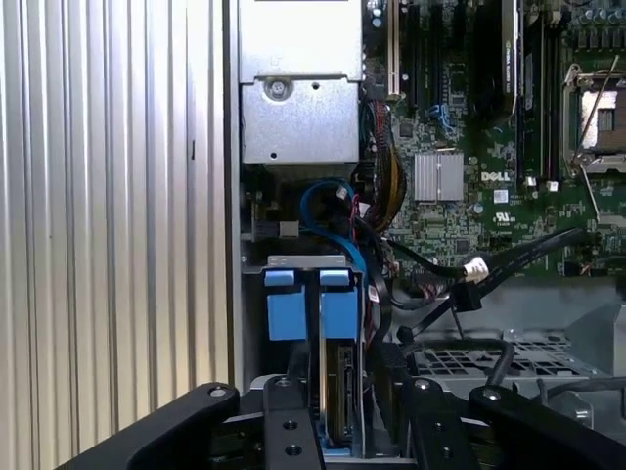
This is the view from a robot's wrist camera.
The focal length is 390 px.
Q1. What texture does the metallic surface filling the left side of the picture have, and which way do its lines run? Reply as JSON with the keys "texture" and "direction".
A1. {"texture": "ribbed", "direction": "vertical"}

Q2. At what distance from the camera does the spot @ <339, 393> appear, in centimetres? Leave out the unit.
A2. 22.6

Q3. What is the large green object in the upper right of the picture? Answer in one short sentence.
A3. It is a computer motherboard.

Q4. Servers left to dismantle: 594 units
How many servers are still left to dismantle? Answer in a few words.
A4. 594 units

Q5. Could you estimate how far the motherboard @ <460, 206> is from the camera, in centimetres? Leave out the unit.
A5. 35.1

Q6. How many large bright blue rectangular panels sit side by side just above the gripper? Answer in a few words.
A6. Two blue panels

